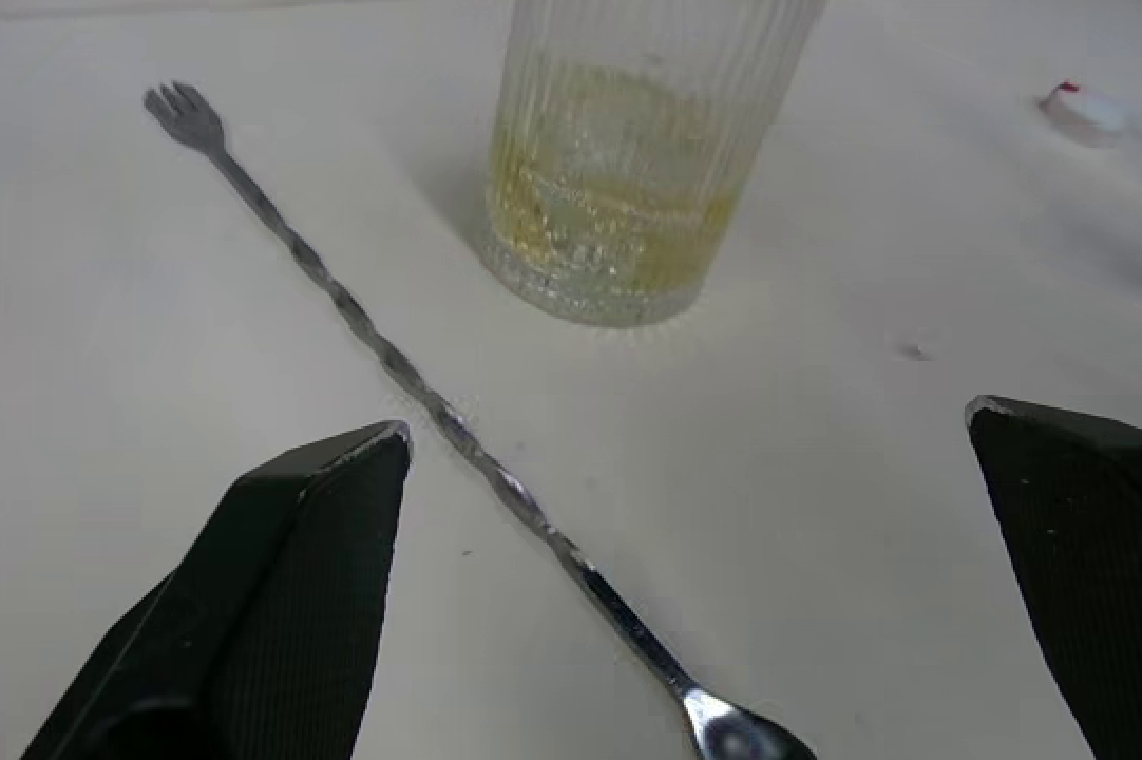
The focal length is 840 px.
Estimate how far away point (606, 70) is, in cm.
17.2
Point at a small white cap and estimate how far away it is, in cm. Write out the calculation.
Position in the image: (1094, 119)
Opposite edges: (1043, 99), (1123, 131)
Apparent span = √((1123 − 1043)² + (131 − 99)²) = 86 px
Actual span ≈ 3.9 cm
Depth = focal length × actual span / apparent span = 840 × 3.9 / 86 = 38.1 cm
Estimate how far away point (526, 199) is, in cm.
20.2
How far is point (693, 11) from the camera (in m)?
0.163
